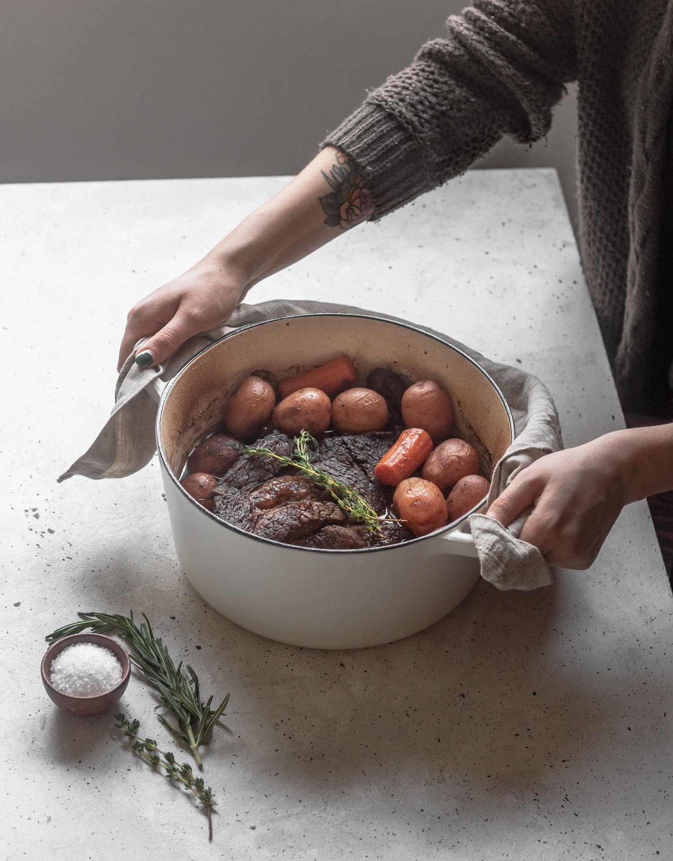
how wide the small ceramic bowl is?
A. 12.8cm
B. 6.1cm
B
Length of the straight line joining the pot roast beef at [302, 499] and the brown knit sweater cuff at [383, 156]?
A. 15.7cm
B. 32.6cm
B
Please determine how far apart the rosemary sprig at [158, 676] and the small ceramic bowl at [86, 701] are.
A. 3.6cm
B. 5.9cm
B
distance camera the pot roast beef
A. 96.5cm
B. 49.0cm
A
